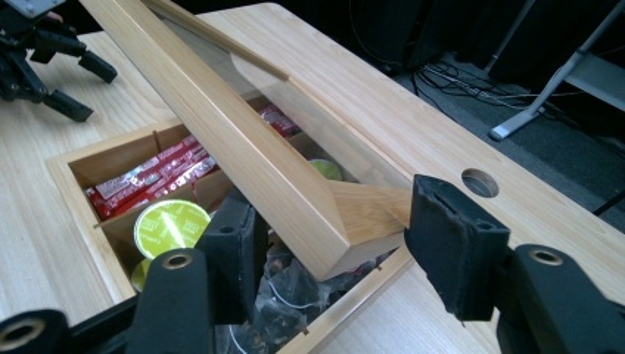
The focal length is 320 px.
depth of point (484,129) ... 161.3 cm
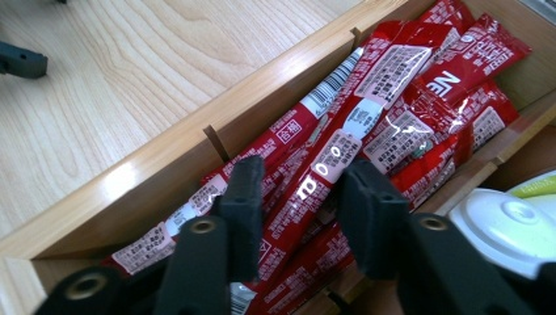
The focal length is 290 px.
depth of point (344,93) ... 10.3 cm
